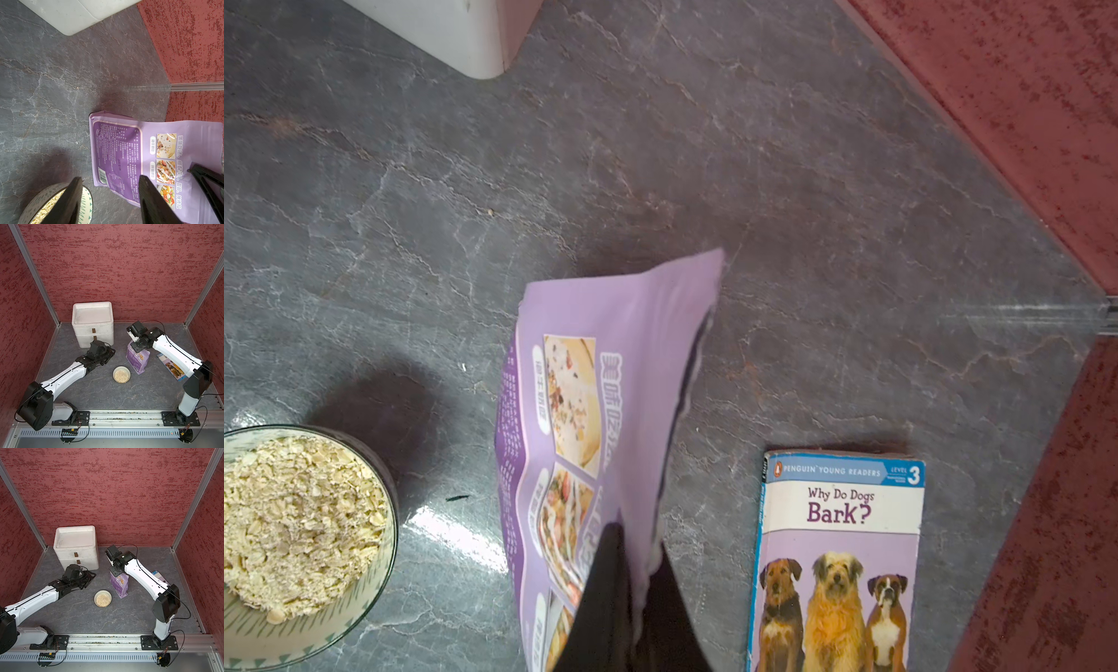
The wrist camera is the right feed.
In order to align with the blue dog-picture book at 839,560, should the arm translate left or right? right
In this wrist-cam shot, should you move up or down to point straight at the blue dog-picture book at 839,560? down
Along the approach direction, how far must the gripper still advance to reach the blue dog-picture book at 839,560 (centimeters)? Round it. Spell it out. fifteen centimetres
